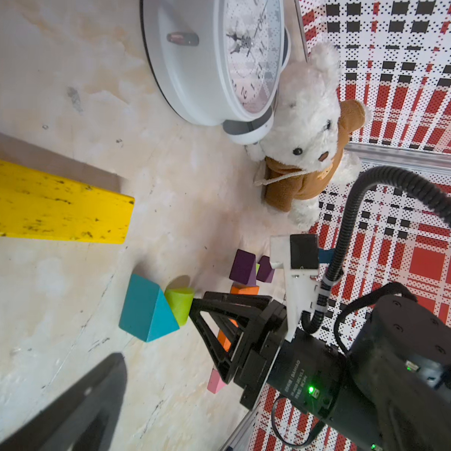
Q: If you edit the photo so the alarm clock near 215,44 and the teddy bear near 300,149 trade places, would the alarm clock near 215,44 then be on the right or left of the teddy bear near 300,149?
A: right
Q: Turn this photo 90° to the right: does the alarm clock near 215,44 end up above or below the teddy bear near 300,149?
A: above
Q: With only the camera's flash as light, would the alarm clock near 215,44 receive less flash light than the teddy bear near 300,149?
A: no
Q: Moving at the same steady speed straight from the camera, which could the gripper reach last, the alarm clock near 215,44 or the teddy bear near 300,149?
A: the teddy bear
